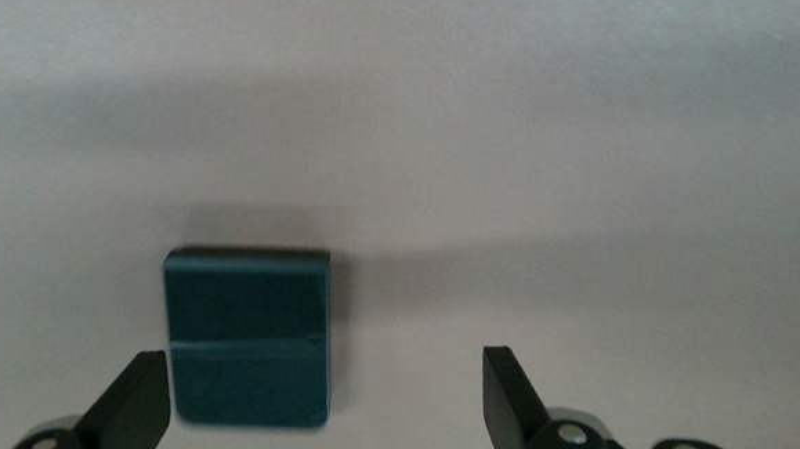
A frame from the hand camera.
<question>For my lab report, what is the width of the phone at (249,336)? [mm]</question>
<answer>69mm</answer>
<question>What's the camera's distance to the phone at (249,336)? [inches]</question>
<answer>8.9in</answer>
